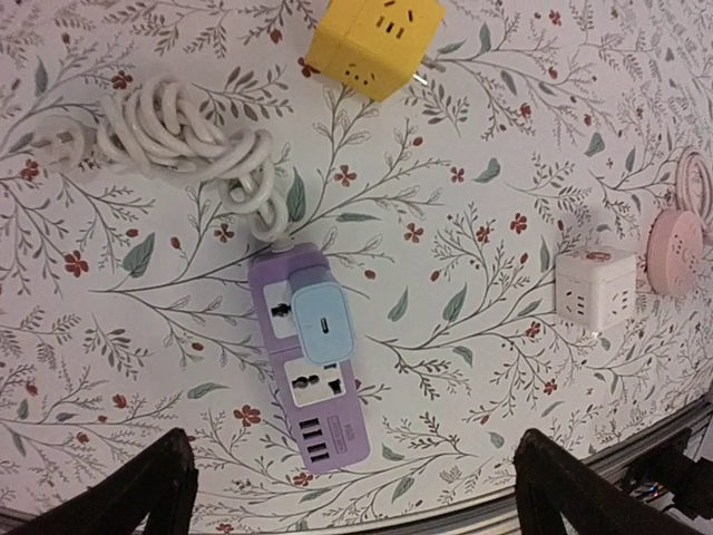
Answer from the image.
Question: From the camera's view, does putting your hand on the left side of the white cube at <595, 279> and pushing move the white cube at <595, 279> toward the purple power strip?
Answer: no

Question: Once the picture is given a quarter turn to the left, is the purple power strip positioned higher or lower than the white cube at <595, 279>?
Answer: lower

